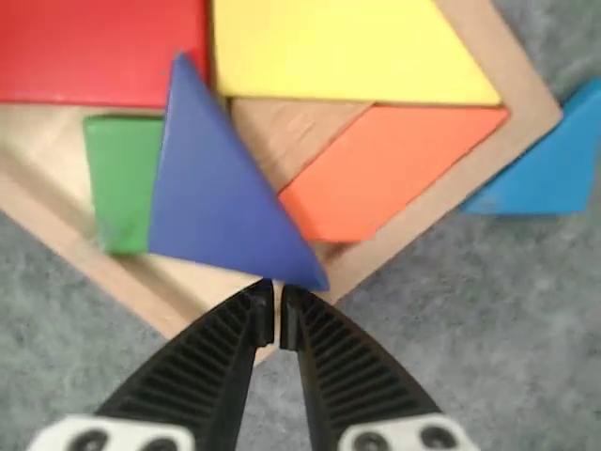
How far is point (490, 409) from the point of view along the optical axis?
0.152m

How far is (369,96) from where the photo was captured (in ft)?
0.331

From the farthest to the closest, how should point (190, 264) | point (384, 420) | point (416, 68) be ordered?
point (190, 264) > point (416, 68) > point (384, 420)

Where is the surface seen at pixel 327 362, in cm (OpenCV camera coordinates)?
(0.7, 3.1, 9.5)

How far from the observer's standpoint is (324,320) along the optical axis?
10.8 centimetres

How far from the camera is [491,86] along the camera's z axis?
0.101 meters

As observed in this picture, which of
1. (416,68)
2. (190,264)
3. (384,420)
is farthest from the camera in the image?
(190,264)

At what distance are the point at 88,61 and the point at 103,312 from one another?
76mm

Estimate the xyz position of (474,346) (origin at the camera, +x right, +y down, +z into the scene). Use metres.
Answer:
(0.059, 0.042, 0.142)

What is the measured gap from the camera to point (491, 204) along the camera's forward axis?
114 millimetres

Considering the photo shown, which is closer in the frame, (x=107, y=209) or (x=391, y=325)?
(x=107, y=209)

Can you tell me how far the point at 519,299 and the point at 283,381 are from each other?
0.267 feet

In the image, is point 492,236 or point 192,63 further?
point 492,236

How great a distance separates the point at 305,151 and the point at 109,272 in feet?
0.208

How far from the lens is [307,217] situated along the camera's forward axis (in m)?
0.112

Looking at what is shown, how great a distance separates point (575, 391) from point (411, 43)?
13.4 cm

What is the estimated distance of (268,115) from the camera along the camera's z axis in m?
0.103

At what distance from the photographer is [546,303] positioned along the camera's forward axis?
5.36 inches

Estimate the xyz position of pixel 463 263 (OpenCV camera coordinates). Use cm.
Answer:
(5.1, 1.3, 13.1)

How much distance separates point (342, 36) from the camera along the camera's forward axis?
0.096 meters

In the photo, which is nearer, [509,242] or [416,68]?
[416,68]

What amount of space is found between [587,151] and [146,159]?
11.2cm
